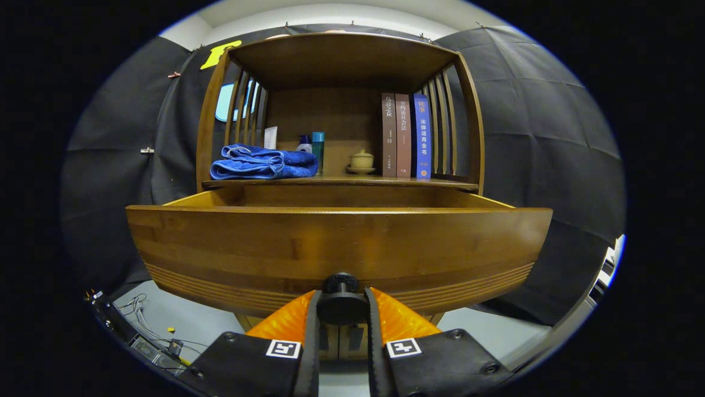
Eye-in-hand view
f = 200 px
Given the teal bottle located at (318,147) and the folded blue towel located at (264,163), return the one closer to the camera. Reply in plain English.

Between the teal bottle located at (318,147) and the folded blue towel located at (264,163), the one more in the foreground is the folded blue towel.

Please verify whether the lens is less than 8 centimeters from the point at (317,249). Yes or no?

no

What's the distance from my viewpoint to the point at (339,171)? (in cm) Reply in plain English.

The point at (339,171) appears at a camera distance of 63.2 centimeters.

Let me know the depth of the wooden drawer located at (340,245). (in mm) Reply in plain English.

Measured from the camera, the wooden drawer located at (340,245) is 144 millimeters away.

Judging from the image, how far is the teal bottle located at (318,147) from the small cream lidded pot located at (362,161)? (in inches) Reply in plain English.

The small cream lidded pot located at (362,161) lies at a distance from the teal bottle located at (318,147) of about 5.3 inches.

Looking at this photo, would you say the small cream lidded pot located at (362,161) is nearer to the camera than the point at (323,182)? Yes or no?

no

